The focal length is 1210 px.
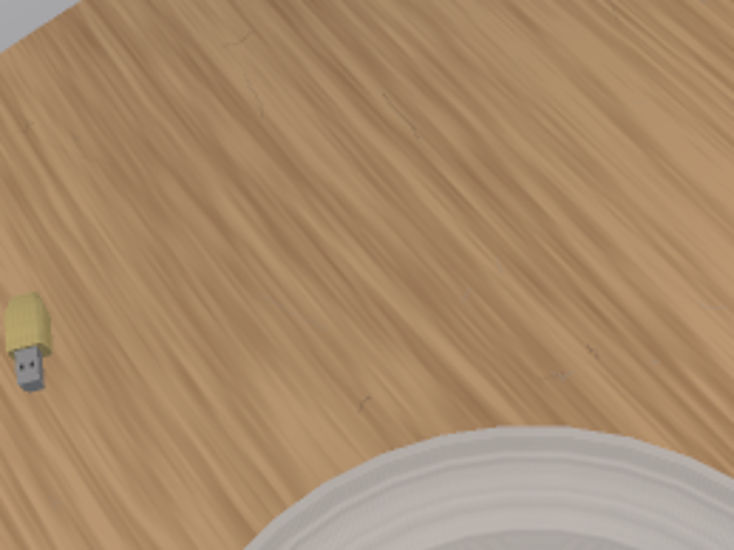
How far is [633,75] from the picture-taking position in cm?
41.2

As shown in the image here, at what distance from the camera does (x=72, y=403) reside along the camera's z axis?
0.386 meters

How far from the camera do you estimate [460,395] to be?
1.201 feet

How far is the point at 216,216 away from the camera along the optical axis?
41.1 cm

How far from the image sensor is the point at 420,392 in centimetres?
36.9

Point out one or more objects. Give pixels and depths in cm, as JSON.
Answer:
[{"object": "plug", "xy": [29, 338], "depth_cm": 38.8}]
